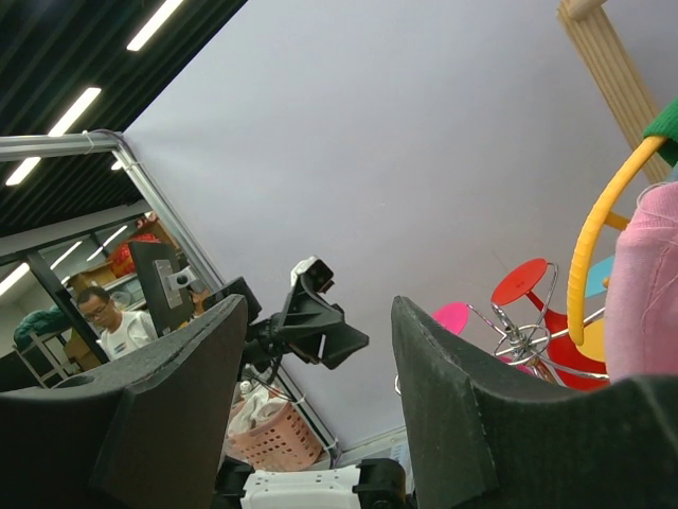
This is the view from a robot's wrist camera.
- greater camera distance (the spot at pixel x=357, y=243, the spot at pixel x=126, y=36): The spot at pixel x=126, y=36
- further back: the spot at pixel x=636, y=194 or the spot at pixel x=65, y=283: The spot at pixel x=65, y=283
- the spot at pixel x=83, y=110 distance from lens: 2.9 m
